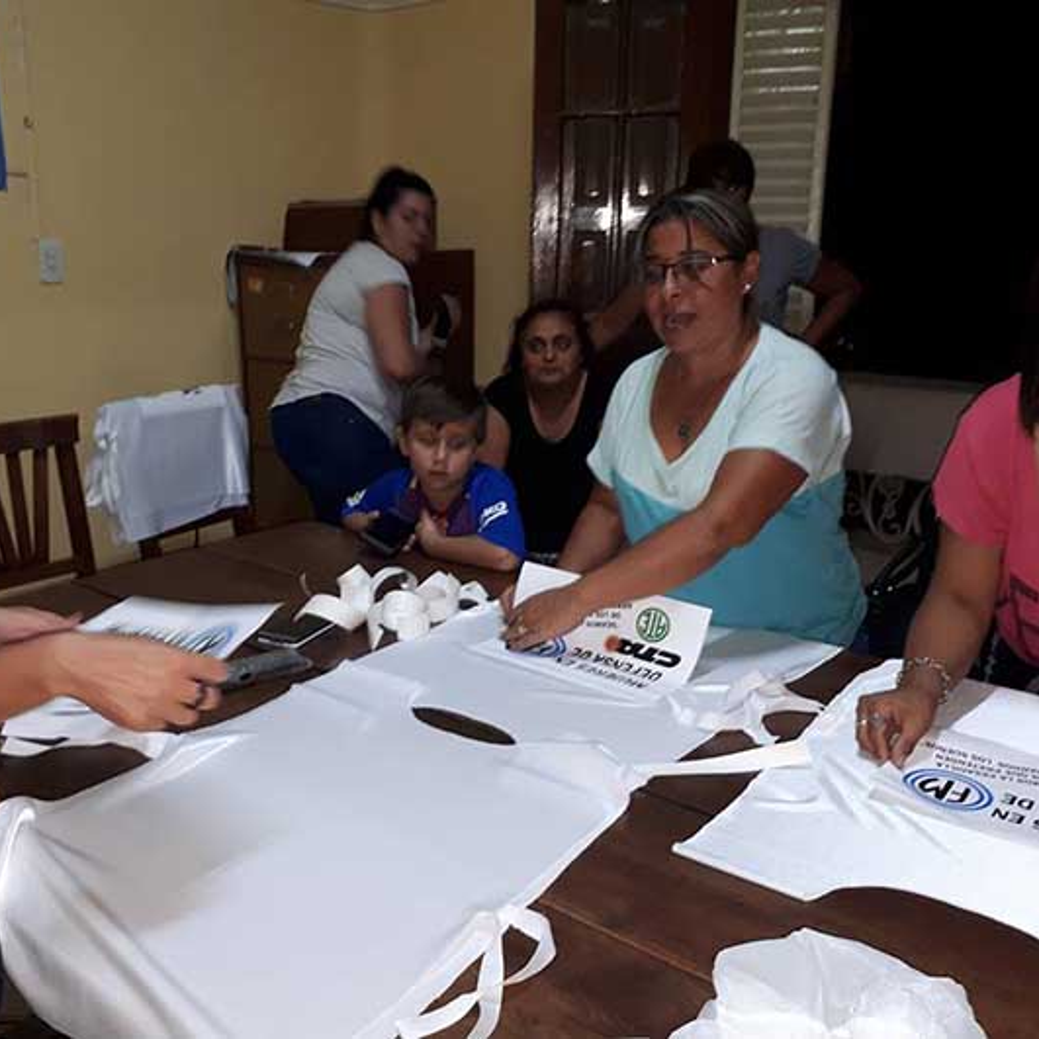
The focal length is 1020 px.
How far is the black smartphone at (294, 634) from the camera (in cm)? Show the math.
Edge pixels: (252, 639), (336, 627)
Real size across the view ~ 12.2 cm
Apparent size = sqrt((336 - 252)**2 + (639 - 627)**2) = 85 px
Depth = focal length * real size / apparent size = 1020 * 12.2 / 85 = 146.4 cm
